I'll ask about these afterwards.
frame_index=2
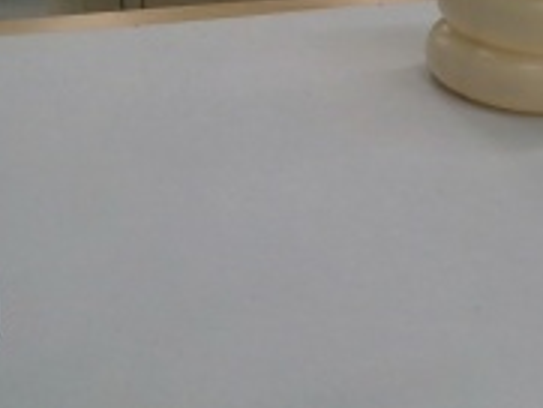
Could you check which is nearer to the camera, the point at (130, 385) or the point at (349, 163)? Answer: The point at (130, 385)
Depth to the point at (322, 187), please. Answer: 10.9 in
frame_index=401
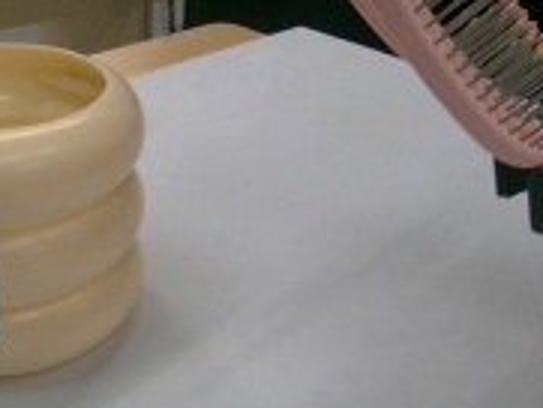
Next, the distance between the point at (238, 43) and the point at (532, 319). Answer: 16.1 in
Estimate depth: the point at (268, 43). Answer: 22.7 in
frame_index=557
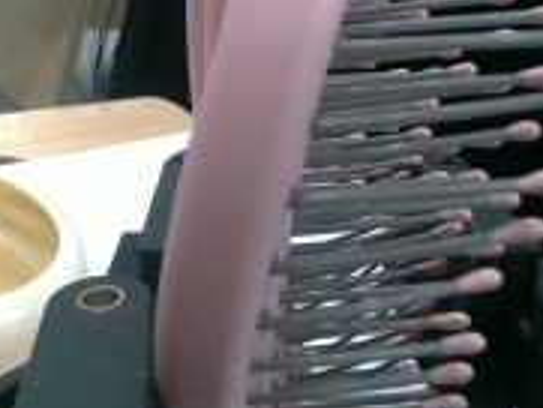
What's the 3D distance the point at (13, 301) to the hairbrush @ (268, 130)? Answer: 6.3 in
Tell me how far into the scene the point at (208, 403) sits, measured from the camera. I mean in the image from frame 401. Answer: 9.5 in
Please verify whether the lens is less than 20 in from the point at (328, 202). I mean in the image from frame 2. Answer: Yep
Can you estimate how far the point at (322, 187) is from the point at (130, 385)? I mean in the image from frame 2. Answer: 5.1 in
